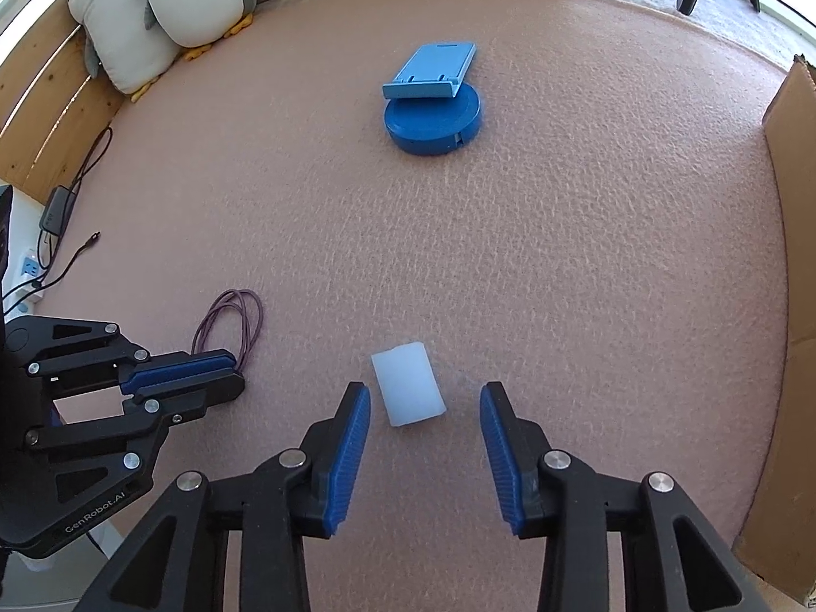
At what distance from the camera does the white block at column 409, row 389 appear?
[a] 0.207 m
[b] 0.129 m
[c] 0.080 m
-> b
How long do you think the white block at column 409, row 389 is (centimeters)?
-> 3.0 cm.
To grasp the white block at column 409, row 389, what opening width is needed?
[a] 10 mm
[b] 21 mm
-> b
